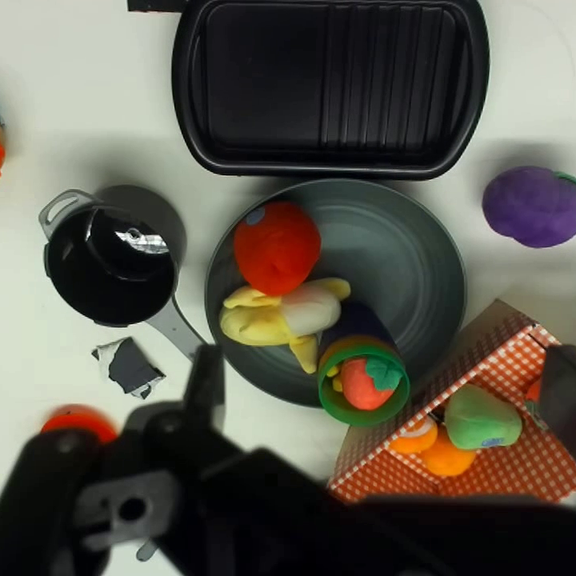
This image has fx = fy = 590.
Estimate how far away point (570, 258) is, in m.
0.56
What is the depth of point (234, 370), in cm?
60.2
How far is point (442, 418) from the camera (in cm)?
63.2
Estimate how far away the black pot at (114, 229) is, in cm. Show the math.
Real size ≈ 11.7 cm
Opposite edges: (55, 286), (179, 266)
Size in the image = √((179 − 55)² + (286 − 266)²) = 126 px
Distance from the camera = focal length × real size / size in the image = 590 × 11.7 / 126 = 54.8 cm
